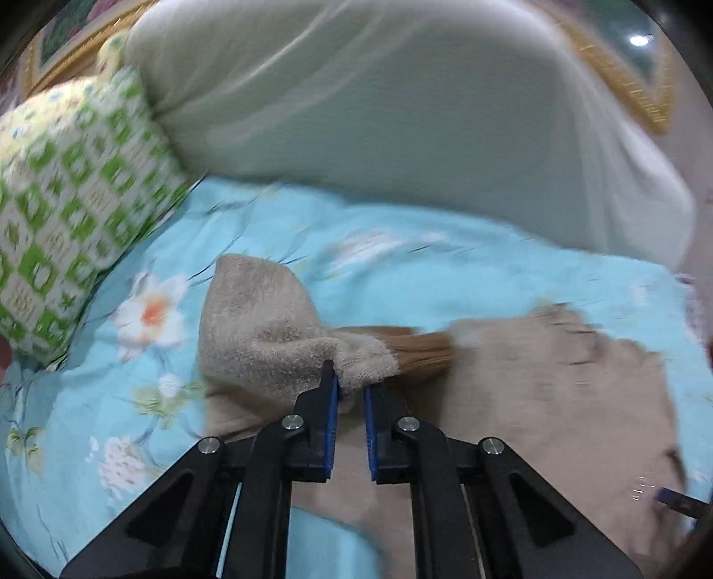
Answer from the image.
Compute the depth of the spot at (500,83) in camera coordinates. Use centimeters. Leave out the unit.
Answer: 19.2
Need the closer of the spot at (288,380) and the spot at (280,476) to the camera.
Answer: spot at (280,476)
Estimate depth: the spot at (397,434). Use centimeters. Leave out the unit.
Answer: 7.4
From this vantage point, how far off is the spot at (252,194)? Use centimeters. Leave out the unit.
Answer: 31.0
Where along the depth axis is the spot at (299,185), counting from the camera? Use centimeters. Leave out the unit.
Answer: 34.5
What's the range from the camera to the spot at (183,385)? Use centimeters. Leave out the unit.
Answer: 18.8
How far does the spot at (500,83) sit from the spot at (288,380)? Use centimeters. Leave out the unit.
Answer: 33.1
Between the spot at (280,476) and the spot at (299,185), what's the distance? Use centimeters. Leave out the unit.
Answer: 35.3
